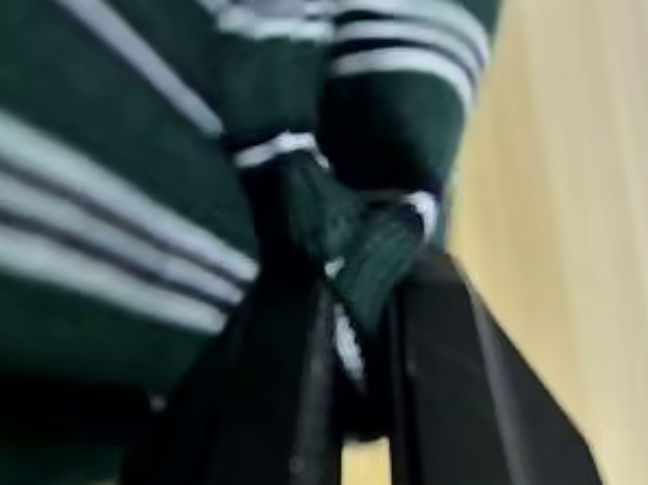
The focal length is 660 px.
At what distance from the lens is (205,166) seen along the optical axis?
9.1 centimetres

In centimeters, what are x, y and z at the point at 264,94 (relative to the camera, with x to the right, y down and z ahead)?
(-0.9, -2.3, 9.9)

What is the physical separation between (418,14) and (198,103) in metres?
0.04

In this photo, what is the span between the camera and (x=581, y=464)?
0.06 metres

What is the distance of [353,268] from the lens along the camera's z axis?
79 millimetres

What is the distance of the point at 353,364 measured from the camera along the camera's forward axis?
0.244 feet

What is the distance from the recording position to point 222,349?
0.223 feet

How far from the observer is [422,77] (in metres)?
0.10

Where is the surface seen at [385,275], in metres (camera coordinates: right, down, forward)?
(0.007, 0.004, 0.078)

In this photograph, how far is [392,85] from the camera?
0.336 ft

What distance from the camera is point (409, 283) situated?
7.6cm

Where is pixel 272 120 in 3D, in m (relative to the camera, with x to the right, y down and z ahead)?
(-0.007, -0.018, 0.096)

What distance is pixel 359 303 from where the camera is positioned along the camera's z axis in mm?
77
